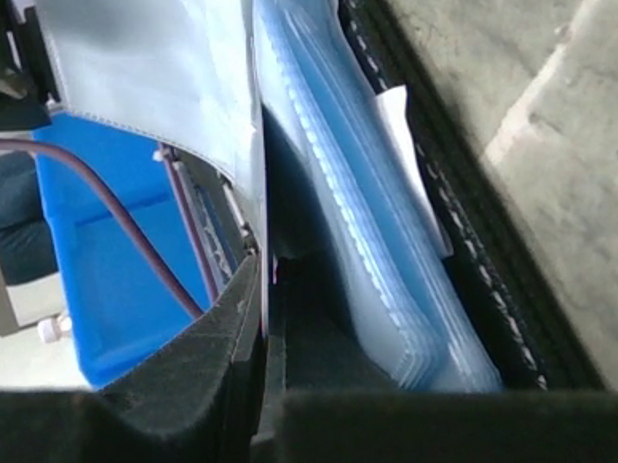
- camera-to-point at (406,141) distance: 79 mm
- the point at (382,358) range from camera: 87 mm
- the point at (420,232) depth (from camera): 80 mm
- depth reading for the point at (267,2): 94 mm
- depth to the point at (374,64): 83 mm
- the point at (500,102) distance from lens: 63 mm
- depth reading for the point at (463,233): 74 mm
